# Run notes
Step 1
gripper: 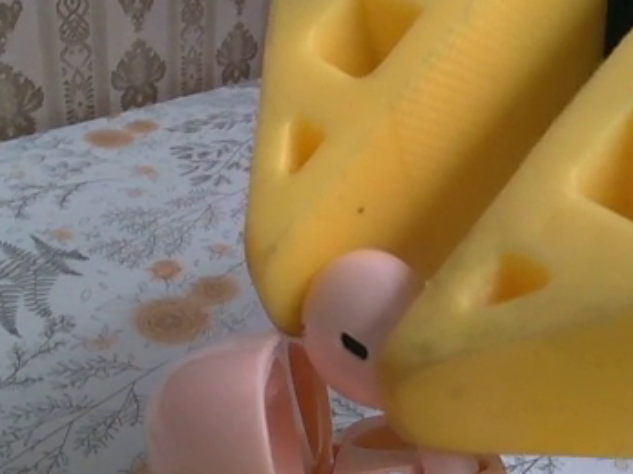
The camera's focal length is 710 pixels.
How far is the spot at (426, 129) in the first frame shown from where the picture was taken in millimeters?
Along the camera's viewing axis, the spot at (426, 129) in the first frame shown is 74 millimetres out.
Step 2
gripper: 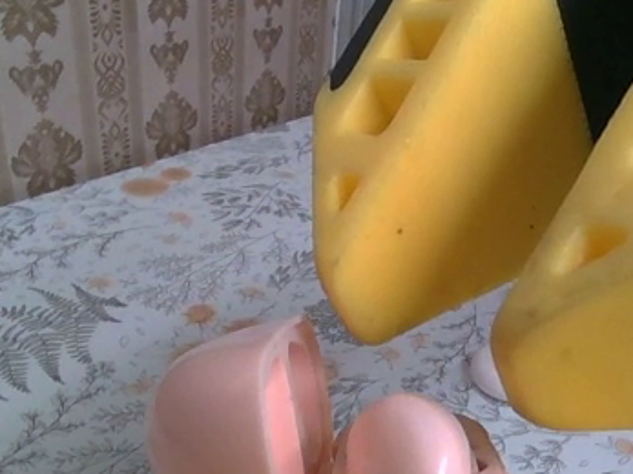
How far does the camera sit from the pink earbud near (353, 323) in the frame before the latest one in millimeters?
The pink earbud near (353, 323) in the frame before the latest one appears at a camera distance of 67 millimetres.
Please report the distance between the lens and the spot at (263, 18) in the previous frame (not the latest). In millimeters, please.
The spot at (263, 18) in the previous frame (not the latest) has a depth from the camera of 856 millimetres.
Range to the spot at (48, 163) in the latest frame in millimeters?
The camera depth at the spot at (48, 163) in the latest frame is 665 millimetres.
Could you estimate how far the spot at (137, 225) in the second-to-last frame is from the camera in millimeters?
The camera depth at the spot at (137, 225) in the second-to-last frame is 540 millimetres.
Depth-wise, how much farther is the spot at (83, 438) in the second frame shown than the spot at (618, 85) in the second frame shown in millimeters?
Measured from the camera, the spot at (83, 438) in the second frame shown sits behind the spot at (618, 85) in the second frame shown by 278 millimetres.
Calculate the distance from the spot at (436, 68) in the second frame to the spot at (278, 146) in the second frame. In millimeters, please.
The real-world distance between the spot at (436, 68) in the second frame and the spot at (278, 146) in the second frame is approximately 710 millimetres.
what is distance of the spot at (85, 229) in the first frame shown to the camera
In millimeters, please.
The distance from the camera to the spot at (85, 229) in the first frame shown is 527 millimetres.
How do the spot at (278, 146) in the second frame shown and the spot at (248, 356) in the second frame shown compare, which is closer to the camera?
Out of the spot at (278, 146) in the second frame shown and the spot at (248, 356) in the second frame shown, closest to the camera is the spot at (248, 356) in the second frame shown.
